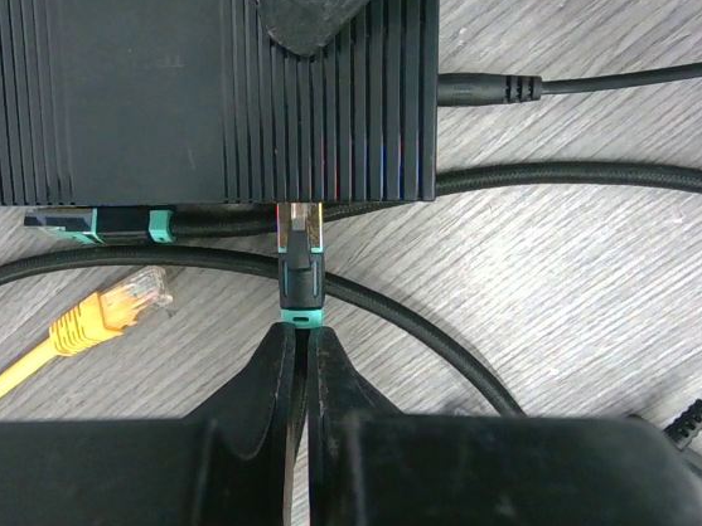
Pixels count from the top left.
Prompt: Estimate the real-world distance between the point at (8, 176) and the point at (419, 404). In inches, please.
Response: I'd say 5.3 inches.

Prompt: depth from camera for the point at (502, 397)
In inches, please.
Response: 6.8 inches from the camera.

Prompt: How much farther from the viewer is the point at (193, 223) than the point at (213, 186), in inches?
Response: 1.2 inches behind.

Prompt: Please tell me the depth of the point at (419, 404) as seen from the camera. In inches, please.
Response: Maybe 7.0 inches.

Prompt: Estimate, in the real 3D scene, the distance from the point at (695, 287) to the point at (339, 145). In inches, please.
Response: Roughly 4.6 inches.

